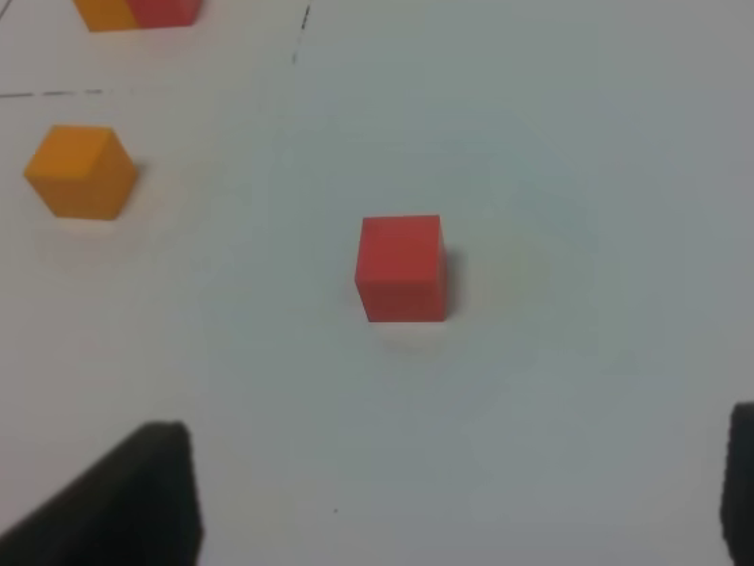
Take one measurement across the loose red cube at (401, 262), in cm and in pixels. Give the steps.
Actual size ≈ 5.4 cm
Opposite edges: (401, 217), (401, 321)
Apparent size = 321 - 217 = 104 px
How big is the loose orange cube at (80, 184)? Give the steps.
Actual size ≈ 5.5 cm
Opposite edges: (78, 218), (84, 127)
Apparent size = √((84 - 78)² + (218 - 127)²) = 91 px
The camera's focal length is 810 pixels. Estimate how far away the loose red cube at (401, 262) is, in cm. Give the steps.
Depth = focal length × actual size / apparent size = 810 × 5.4 / 104 = 42.1 cm
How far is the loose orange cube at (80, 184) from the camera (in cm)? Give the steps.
Depth = focal length × actual size / apparent size = 810 × 5.5 / 91 = 49.0 cm
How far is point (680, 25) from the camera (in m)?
0.546
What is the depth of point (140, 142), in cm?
53.5
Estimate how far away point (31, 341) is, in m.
0.442
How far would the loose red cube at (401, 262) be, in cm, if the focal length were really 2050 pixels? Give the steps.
Depth = focal length × actual size / apparent size = 2050 × 5.4 / 104 = 106.4 cm
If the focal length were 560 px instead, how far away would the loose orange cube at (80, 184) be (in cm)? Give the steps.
Depth = focal length × actual size / apparent size = 560 × 5.5 / 91 = 33.8 cm
